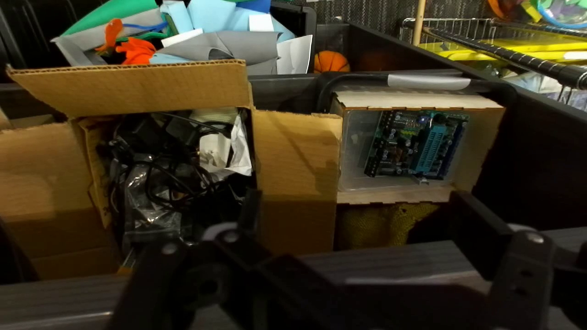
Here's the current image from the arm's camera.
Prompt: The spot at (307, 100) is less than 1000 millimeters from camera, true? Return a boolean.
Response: true

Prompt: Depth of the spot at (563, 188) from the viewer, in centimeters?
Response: The camera is 36.0 centimeters from the spot at (563, 188).

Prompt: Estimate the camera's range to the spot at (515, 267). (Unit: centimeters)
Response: About 9.3 centimeters.

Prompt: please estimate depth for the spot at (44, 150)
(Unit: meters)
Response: Close to 0.377 meters.

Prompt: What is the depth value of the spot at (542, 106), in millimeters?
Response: 380 millimeters.

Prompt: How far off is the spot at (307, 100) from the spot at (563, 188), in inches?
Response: That's roughly 13.0 inches.

